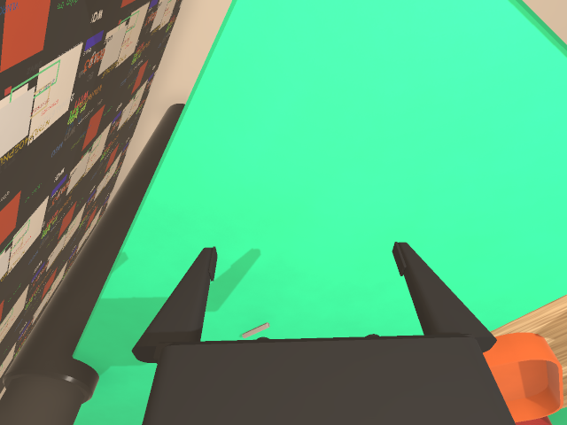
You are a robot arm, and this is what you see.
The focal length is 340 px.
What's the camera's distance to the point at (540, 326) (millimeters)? 327 millimeters
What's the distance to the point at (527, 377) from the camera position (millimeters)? 391 millimeters
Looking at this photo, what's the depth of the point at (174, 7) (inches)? 25.9 inches
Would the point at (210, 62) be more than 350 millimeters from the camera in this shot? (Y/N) N
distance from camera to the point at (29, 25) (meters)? 0.216 meters
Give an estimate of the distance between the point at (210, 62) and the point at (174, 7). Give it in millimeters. 607 millimeters
